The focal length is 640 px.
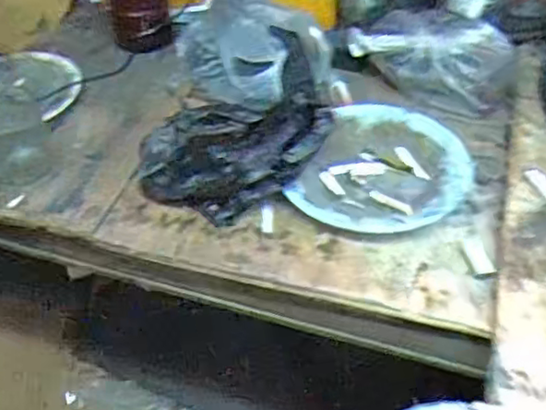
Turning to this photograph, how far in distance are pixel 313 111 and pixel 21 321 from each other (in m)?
1.12

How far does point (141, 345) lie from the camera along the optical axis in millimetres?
1374

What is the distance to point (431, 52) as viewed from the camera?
716 millimetres

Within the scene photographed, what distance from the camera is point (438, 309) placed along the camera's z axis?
563 millimetres

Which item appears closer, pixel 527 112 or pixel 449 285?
pixel 449 285

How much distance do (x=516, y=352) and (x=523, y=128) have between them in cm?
27.7

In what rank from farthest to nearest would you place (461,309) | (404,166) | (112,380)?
(112,380) → (404,166) → (461,309)

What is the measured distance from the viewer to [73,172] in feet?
2.30

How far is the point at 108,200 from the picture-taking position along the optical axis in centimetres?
67.0

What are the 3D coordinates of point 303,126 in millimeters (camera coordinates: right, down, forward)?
(31, -78, 637)

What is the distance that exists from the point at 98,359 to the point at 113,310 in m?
0.11

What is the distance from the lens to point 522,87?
0.74m

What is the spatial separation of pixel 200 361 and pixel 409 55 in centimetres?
85.8

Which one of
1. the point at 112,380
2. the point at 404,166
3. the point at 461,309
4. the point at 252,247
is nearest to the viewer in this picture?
the point at 461,309

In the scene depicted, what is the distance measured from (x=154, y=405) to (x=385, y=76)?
33.98 inches

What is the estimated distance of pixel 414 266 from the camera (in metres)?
0.60

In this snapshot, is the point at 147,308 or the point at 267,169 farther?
the point at 147,308

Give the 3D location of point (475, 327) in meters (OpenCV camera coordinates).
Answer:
(0.171, 0.103, 0.546)

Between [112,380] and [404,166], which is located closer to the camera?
[404,166]

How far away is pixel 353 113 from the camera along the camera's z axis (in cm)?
72.6

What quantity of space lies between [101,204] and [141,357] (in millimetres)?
777

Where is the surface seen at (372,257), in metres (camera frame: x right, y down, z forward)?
(0.095, 0.050, 0.616)

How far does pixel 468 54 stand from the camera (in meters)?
0.71
